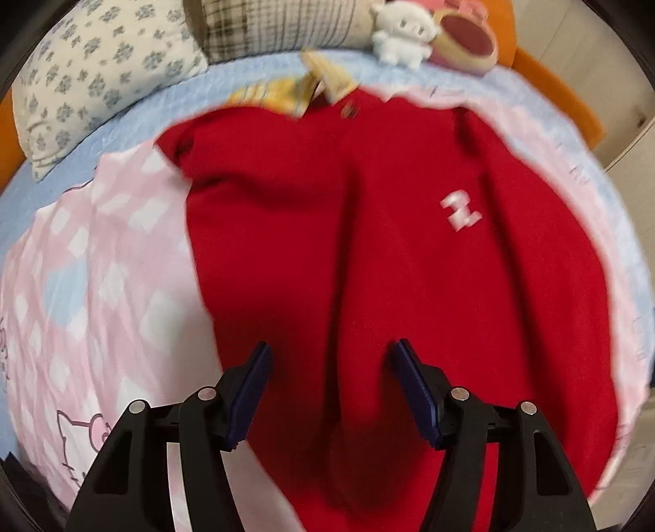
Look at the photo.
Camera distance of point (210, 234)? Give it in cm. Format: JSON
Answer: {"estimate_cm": 15.9}
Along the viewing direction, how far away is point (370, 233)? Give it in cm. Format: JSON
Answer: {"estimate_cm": 16.1}
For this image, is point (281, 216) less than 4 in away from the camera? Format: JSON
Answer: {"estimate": false}
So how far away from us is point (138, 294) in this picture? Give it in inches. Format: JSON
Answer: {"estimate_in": 6.3}
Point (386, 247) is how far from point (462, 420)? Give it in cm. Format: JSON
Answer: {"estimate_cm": 11.5}
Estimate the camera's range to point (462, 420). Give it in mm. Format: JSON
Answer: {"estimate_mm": 62}
